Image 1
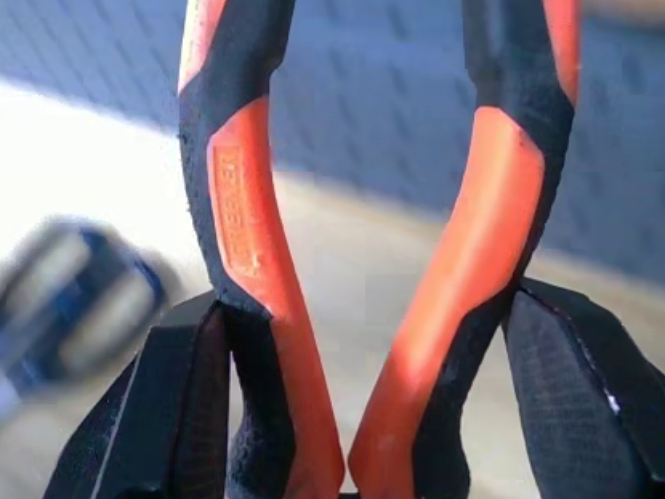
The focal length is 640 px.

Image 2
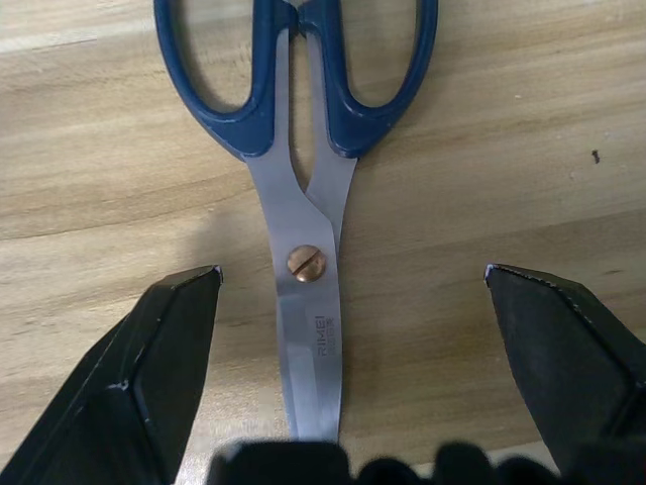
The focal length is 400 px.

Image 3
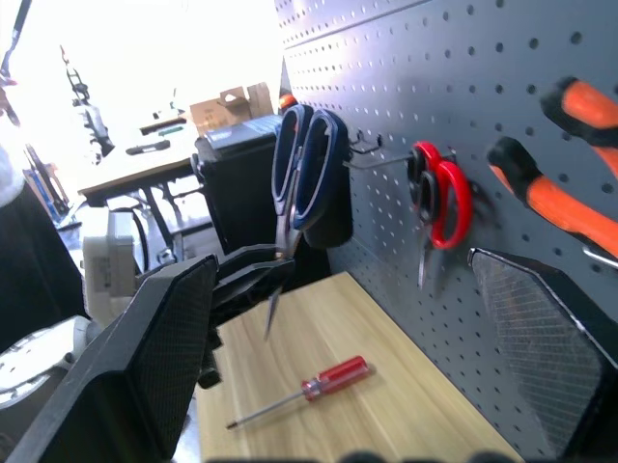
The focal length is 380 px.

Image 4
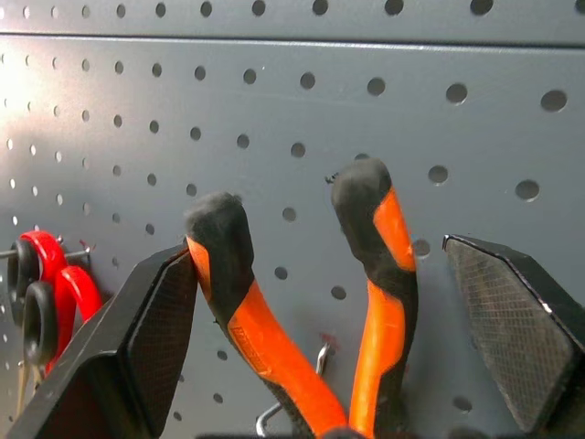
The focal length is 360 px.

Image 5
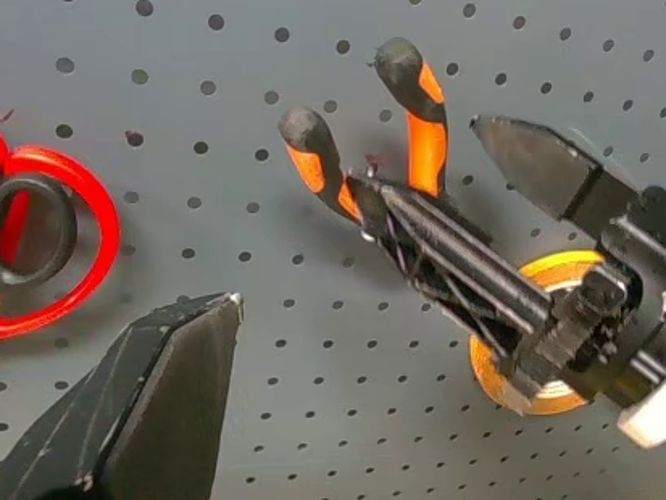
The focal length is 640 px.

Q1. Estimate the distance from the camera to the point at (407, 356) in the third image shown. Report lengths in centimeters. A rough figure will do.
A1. 47

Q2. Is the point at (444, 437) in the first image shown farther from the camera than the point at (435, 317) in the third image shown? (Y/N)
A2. N

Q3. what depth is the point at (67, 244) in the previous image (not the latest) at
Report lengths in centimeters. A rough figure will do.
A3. 21

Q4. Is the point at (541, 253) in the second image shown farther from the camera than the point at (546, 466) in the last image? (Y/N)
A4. N

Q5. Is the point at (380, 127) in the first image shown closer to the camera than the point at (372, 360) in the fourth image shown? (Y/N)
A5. N

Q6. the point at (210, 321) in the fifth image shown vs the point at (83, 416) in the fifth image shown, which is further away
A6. point at (210, 321) in the fifth image shown

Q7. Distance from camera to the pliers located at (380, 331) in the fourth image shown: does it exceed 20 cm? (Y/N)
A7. N

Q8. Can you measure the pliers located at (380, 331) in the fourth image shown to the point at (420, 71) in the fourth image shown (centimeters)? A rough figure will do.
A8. 8

